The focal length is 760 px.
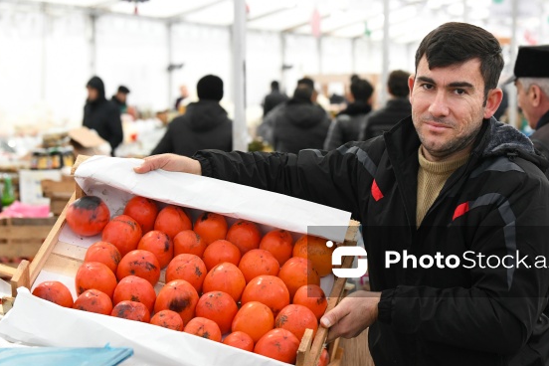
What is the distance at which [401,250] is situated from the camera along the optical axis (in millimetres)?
2032

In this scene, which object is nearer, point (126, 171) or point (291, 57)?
point (126, 171)

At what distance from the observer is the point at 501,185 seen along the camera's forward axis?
1.85 m

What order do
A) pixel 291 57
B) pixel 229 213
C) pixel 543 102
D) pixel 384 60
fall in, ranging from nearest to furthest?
1. pixel 229 213
2. pixel 543 102
3. pixel 384 60
4. pixel 291 57

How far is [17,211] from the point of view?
496cm

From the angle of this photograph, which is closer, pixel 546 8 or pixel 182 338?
pixel 182 338

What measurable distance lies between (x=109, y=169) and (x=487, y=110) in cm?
112

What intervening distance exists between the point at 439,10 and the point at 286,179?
70.7ft

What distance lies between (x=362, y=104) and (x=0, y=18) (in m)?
7.22

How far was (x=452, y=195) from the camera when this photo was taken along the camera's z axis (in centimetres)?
192

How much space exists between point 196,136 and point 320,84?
9.92 m

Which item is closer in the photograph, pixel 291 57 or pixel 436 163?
pixel 436 163

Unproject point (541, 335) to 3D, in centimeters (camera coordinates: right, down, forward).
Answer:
(72, 41, 202)

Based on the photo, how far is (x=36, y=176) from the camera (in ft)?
19.3

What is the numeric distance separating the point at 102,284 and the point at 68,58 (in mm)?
11548

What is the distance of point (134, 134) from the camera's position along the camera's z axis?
9.86 meters

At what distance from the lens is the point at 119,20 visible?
45.4ft

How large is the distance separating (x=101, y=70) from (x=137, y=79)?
3.48ft

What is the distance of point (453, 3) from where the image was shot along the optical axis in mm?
23637

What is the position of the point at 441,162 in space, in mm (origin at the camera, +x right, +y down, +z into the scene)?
(445, -54, 2017)

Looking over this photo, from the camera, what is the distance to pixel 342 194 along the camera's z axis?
233cm

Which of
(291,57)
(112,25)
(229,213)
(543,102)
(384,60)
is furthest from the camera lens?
(291,57)

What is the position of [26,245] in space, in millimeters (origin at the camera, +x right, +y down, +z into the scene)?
(-1355, 339, 4147)
